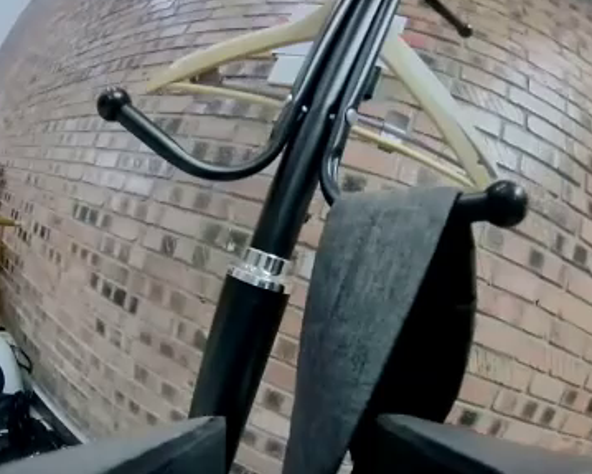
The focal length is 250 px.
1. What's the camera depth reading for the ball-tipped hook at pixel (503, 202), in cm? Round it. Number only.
9
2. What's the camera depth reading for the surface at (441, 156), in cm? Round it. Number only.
28
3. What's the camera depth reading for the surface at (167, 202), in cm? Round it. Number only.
59
